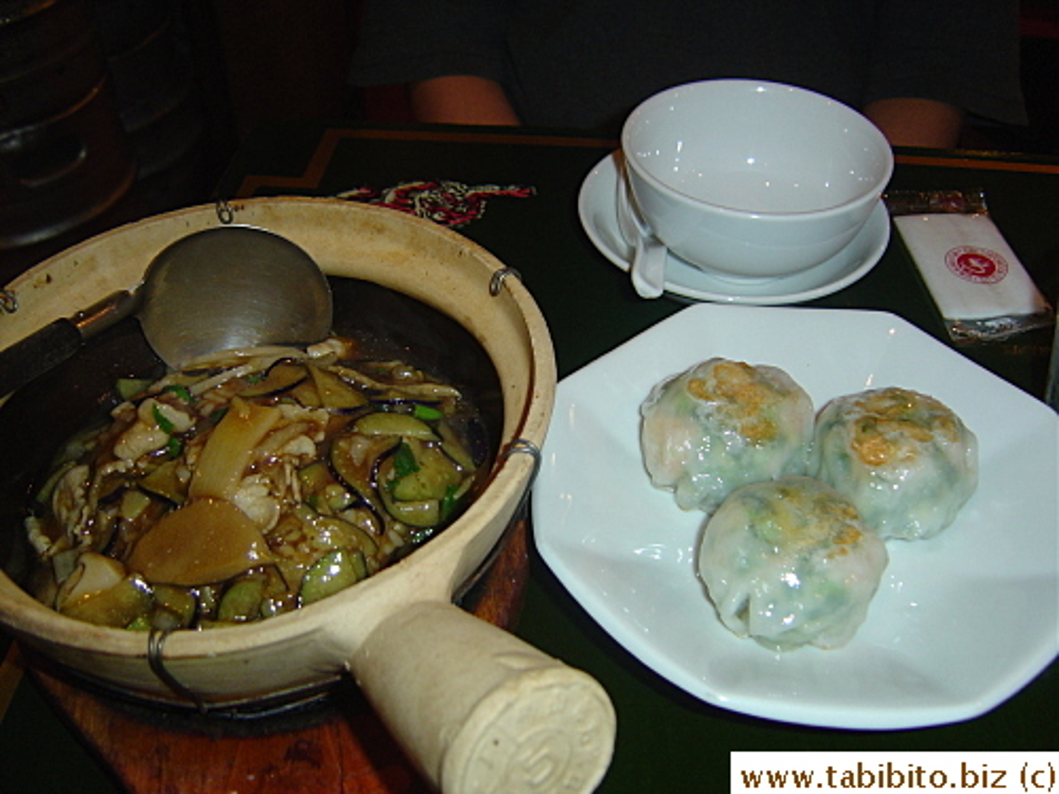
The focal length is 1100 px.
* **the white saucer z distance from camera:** 485mm
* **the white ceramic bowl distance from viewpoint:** 525mm
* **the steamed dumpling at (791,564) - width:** 59mm
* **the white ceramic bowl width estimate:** 121mm
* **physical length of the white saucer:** 129mm
